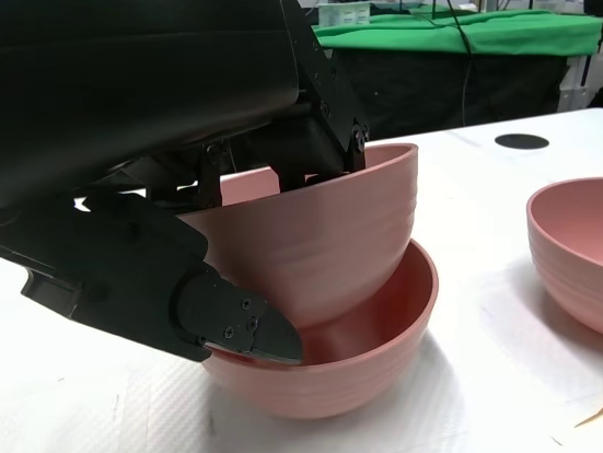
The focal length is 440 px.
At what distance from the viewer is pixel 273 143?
11.5 cm

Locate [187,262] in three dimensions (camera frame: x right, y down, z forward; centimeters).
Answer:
(-2.6, 0.8, 9.9)

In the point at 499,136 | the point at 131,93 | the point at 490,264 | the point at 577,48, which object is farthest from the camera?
the point at 577,48

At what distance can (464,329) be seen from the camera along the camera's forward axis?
243mm

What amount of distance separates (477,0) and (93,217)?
1.42m

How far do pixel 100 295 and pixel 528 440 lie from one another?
0.18 meters

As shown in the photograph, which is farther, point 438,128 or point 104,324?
point 438,128

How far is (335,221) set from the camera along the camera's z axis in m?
0.12

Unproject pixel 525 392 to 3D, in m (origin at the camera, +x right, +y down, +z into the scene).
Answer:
(0.105, 0.078, 0.203)

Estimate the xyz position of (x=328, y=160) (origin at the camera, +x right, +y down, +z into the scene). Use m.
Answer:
(0.008, -0.018, 0.121)

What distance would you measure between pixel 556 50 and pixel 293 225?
98.2 centimetres

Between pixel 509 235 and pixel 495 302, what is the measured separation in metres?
0.09

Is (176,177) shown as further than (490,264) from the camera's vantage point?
No

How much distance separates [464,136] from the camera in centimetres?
53.9

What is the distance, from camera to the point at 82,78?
2.17 inches

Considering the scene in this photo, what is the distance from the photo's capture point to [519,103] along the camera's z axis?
907mm

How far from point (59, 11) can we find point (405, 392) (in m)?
0.20

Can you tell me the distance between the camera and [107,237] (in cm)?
8.5

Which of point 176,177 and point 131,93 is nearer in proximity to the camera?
point 131,93

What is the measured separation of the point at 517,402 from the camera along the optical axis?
0.20m

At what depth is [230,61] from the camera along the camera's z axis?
7.2cm

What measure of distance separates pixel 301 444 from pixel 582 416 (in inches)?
4.89

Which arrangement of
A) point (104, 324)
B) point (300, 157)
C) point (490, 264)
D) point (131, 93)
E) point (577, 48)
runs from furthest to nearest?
point (577, 48)
point (490, 264)
point (300, 157)
point (104, 324)
point (131, 93)
